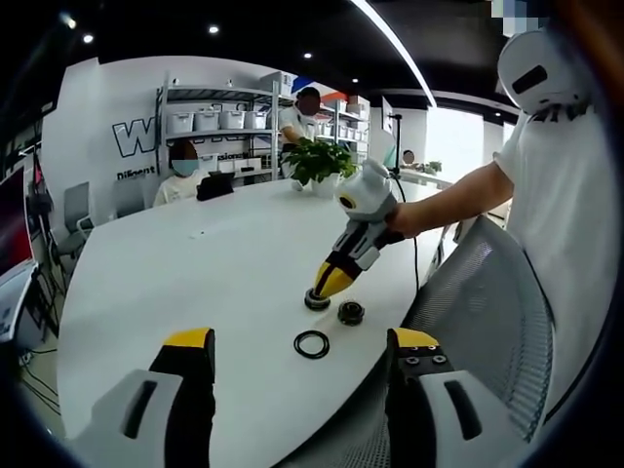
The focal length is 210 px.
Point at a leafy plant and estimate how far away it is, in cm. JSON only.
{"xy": [317, 160], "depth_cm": 93.6}
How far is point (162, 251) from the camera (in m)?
0.479
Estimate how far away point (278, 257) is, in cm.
47.9
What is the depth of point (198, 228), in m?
0.630
